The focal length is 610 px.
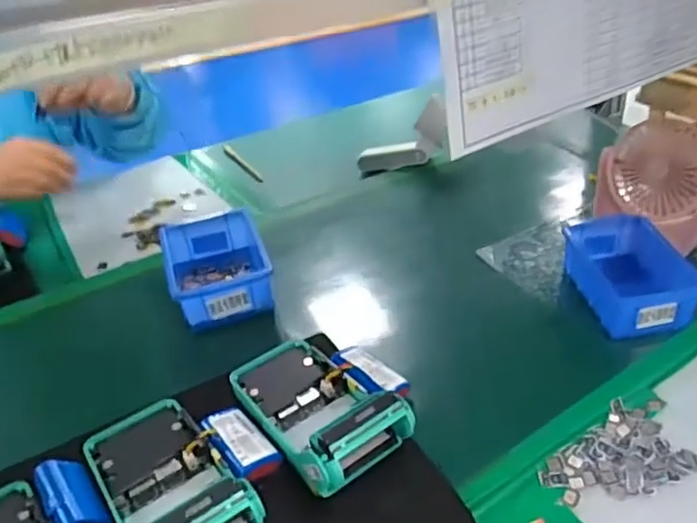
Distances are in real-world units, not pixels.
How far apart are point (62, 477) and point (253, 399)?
141 mm

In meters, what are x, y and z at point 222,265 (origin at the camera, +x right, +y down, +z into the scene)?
(-0.142, 0.005, 0.743)

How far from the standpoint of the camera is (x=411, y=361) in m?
0.632

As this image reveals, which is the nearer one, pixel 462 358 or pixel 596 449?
pixel 596 449

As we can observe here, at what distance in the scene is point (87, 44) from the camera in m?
0.217

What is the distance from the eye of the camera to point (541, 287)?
63.7cm

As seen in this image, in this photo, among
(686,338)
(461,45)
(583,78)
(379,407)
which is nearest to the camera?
(461,45)

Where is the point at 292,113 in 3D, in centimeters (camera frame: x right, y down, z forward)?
(-8.9, -25.1, 106.9)

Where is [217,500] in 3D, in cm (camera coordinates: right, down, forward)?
(-7.9, 14.8, 39.2)

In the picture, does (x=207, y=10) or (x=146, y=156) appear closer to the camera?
(x=207, y=10)

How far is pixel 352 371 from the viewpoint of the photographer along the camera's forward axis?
0.519 meters

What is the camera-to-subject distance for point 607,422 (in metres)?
0.490

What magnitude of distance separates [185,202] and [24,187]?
0.621 ft

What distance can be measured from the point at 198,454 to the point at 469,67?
1.147 ft

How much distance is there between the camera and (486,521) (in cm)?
44.0

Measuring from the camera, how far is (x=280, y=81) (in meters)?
1.070

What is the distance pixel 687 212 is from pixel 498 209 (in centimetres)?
23.1

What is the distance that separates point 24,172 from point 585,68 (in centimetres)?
69.6

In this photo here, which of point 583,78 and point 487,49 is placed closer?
point 487,49

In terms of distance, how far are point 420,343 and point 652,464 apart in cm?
26.1

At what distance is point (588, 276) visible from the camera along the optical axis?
0.590 meters

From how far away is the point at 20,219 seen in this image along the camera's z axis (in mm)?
881

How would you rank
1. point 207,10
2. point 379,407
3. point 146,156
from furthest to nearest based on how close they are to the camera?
point 146,156, point 379,407, point 207,10
